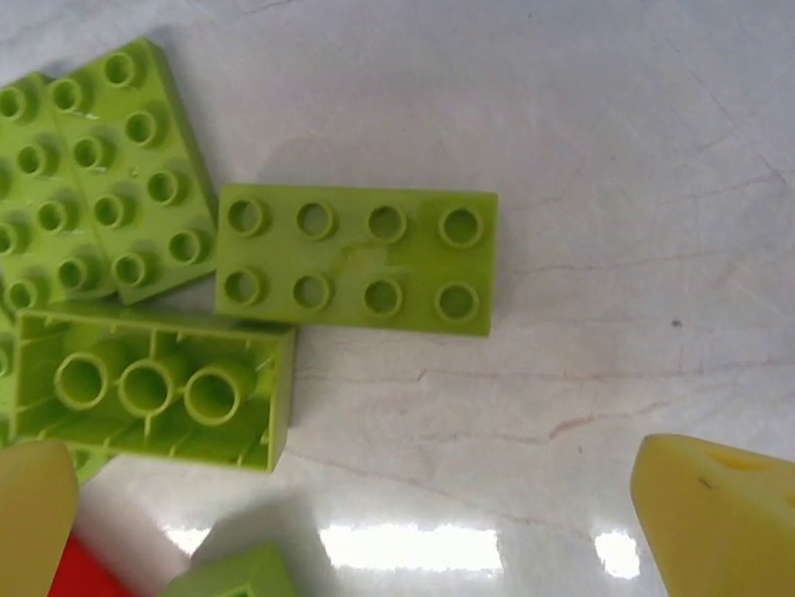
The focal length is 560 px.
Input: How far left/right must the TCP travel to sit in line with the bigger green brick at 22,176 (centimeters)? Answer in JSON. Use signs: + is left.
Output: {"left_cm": 9}
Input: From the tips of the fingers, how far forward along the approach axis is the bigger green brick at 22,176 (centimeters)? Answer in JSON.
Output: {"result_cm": 7}
